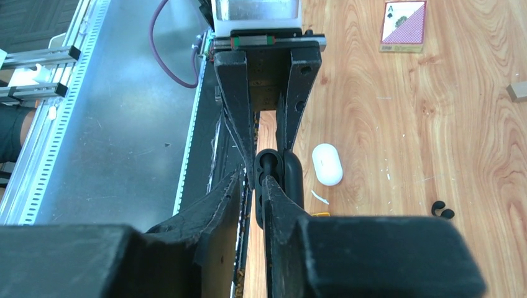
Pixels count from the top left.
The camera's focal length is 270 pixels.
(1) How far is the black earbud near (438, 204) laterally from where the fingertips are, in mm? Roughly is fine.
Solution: 247 to the right
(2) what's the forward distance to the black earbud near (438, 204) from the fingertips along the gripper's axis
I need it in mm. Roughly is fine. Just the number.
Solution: 90
